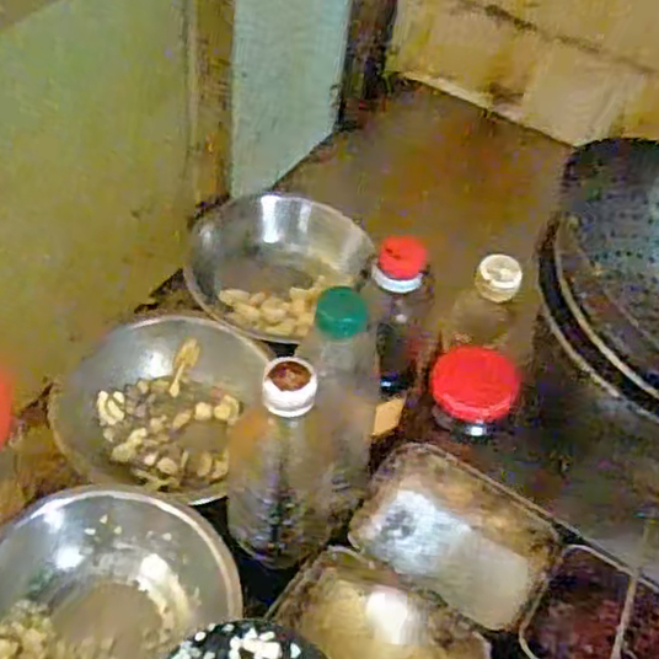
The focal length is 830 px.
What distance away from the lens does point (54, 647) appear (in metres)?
0.57

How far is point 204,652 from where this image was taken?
1.645ft

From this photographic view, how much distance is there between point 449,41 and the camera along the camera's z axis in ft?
3.49

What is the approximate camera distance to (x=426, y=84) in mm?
1104

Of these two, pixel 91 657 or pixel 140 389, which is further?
pixel 140 389

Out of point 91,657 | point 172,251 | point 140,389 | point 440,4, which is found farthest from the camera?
point 440,4

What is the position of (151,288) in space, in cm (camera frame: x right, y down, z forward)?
(-17.3, -4.0, 80.6)

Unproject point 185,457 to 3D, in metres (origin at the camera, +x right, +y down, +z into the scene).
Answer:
(-0.121, 0.108, 0.690)

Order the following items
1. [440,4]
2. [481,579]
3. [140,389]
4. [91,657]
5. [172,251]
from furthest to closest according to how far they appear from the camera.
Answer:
[440,4] → [172,251] → [140,389] → [481,579] → [91,657]

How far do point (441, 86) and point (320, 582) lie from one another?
72.0 cm

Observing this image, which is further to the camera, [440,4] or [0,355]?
[440,4]

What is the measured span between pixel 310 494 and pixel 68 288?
0.893 feet

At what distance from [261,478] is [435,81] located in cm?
68.5

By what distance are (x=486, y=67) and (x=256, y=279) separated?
1.492 feet

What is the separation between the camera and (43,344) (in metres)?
0.69

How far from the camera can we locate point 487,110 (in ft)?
3.61

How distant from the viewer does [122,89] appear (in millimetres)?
639

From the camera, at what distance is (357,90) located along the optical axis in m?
1.11

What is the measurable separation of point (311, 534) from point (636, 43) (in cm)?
68.7

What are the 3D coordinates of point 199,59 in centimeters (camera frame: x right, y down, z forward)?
(-11.0, -22.7, 70.7)

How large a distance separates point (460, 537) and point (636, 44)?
61.1cm

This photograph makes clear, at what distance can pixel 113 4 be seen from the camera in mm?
587

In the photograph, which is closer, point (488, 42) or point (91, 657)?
point (91, 657)
